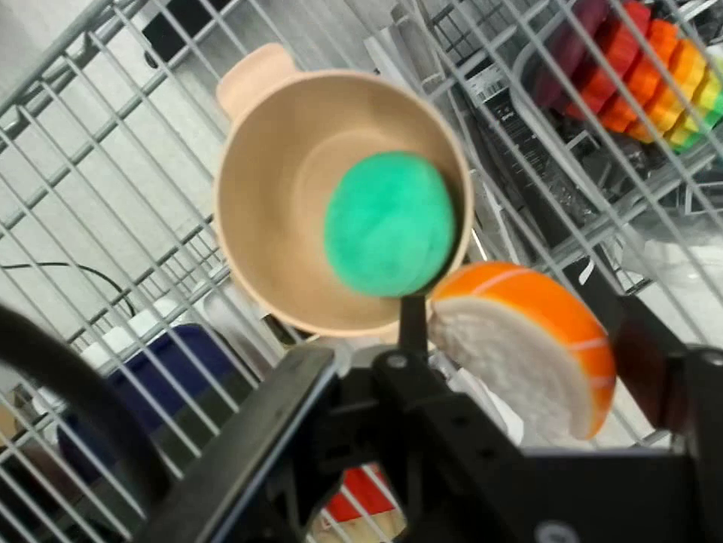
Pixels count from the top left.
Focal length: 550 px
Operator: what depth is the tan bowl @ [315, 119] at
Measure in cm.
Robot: 26.5 centimetres
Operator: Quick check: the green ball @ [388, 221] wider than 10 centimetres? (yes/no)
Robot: no
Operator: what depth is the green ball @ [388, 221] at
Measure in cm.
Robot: 25.7 centimetres
